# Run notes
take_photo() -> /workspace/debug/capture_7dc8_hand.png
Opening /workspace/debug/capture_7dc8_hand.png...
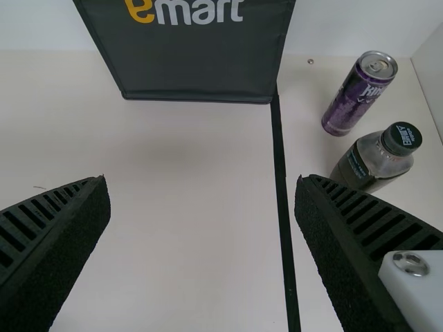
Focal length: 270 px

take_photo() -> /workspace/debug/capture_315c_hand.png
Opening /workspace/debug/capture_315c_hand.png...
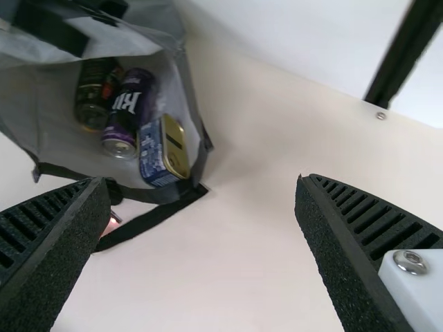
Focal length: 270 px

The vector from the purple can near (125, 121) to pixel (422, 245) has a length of 0.390 metres.
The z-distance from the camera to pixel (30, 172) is 0.433 metres.
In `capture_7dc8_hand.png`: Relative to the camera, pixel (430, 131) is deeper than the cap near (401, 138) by 0.201 metres.
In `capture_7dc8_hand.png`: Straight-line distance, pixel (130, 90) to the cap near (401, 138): 0.444 metres.
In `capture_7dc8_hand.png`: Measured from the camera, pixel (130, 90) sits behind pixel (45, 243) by 0.437 metres.
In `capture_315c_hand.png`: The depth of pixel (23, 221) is 0.081 metres.
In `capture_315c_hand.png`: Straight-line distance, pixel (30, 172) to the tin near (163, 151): 0.244 metres.
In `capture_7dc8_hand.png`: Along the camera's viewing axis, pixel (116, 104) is 0.529 metres out.
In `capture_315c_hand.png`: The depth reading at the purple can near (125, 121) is 0.397 metres.
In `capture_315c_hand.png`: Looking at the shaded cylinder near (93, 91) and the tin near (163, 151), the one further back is the shaded cylinder.
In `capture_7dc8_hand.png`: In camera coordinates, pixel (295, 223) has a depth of 0.429 metres.
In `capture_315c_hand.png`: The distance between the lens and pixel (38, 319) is 0.067 metres.
